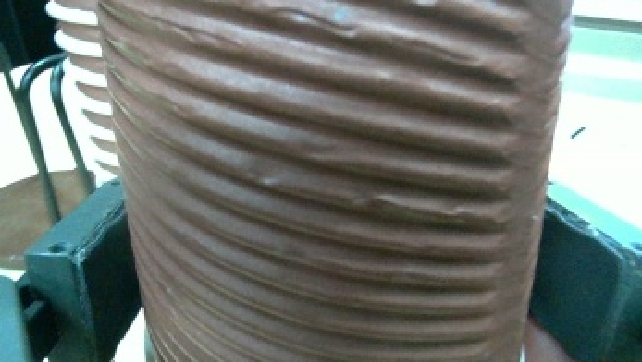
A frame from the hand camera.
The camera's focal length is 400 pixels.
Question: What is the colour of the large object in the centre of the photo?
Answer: Brown

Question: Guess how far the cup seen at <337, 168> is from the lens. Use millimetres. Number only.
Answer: 45

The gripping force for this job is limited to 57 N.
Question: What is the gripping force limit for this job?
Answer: The gripping force limit for this job is 57 N.

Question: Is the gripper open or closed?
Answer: The gripper is open, with its jaws apart on either side of a large object.

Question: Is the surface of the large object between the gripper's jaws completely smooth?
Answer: No, the surface of that object is ridged.

